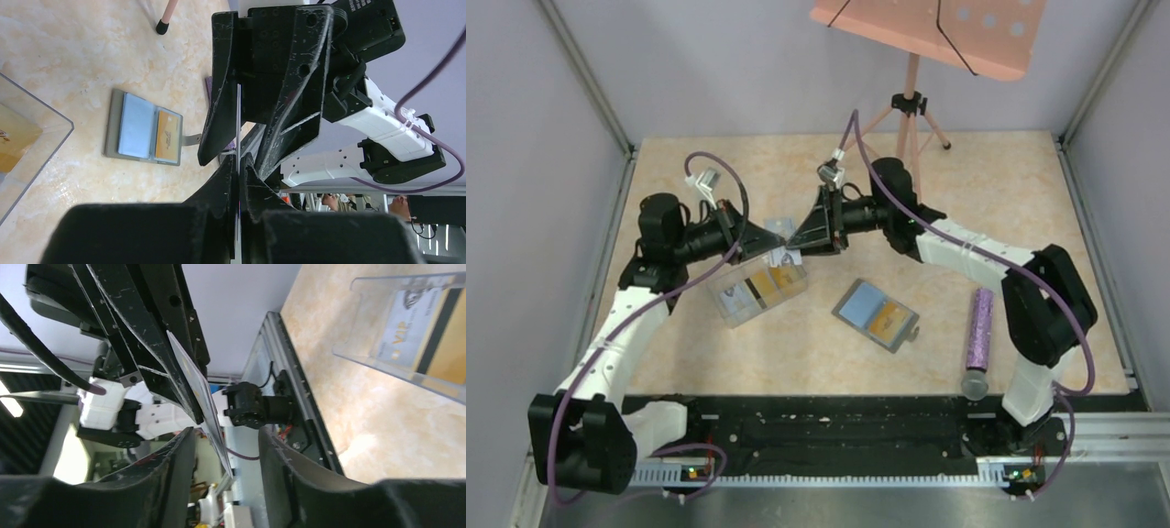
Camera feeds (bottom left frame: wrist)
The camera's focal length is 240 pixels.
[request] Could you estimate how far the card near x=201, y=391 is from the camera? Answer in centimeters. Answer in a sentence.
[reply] Along the camera's viewing axis, the card near x=201, y=391 is 14.1 cm out.
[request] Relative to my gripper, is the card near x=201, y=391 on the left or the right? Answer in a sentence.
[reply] In this image, the card near x=201, y=391 sits on the gripper's left.
